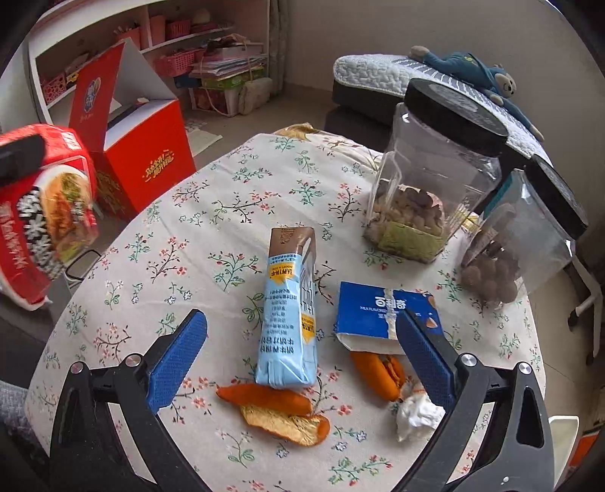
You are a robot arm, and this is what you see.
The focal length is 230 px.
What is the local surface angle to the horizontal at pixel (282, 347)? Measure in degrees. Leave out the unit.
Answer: 5
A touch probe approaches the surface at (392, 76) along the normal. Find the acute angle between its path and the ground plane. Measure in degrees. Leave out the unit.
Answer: 54
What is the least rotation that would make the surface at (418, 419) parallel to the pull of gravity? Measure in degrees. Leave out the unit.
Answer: 31
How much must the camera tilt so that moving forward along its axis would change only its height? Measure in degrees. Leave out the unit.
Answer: 34
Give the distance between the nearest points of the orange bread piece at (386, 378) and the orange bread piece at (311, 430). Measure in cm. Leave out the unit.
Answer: 4.4
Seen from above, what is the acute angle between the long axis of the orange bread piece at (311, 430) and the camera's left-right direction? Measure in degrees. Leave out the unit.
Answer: 7
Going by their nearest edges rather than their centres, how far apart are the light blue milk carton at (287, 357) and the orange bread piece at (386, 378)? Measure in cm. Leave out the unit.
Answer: 3.0
